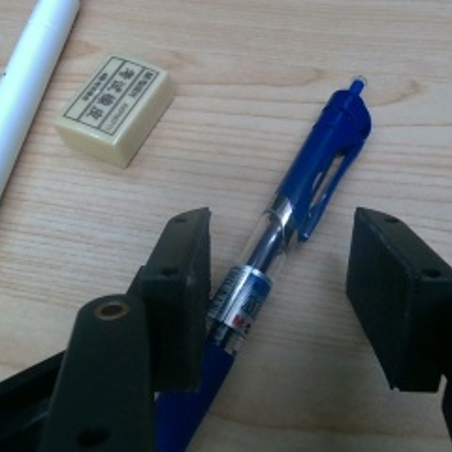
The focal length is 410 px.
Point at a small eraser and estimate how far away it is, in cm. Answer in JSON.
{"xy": [106, 121], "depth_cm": 12.0}
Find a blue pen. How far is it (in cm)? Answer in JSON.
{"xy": [336, 138], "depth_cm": 11.6}
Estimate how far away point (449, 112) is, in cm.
13.6
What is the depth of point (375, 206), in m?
0.121
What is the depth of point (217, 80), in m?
0.143
